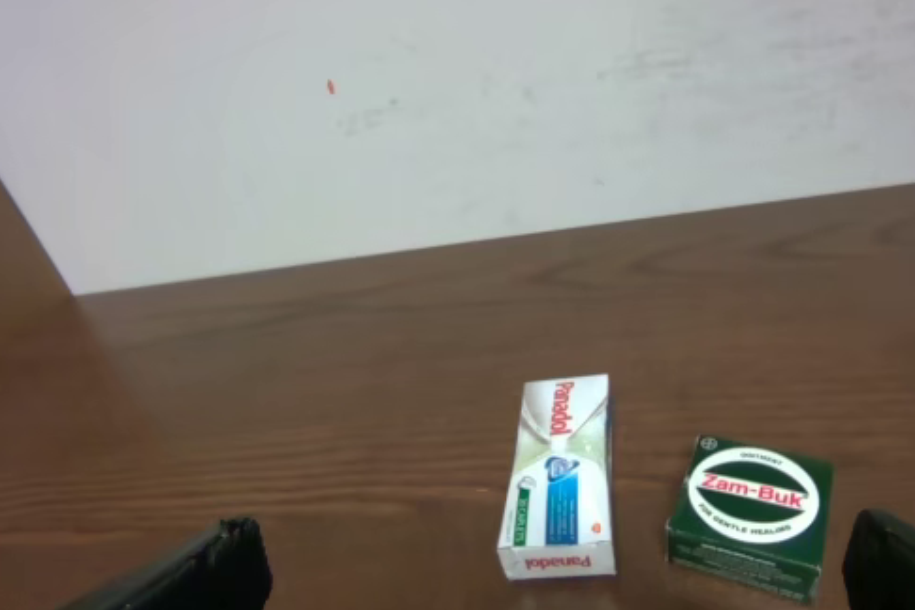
<question>Edge to edge, how wide is the white Panadol box at column 560, row 481?</question>
<answer>about 4.7 cm</answer>
<question>How wide is the green Zam-Buk box at column 752, row 520, for grasping purposes?</question>
<answer>about 6.2 cm</answer>
<question>The green Zam-Buk box at column 752, row 520 is how far from the white Panadol box at column 560, row 481?</question>
<answer>about 8.6 cm</answer>
<question>Can you tell how far the green Zam-Buk box at column 752, row 520 is from the camera?</question>
<answer>about 26.0 cm</answer>
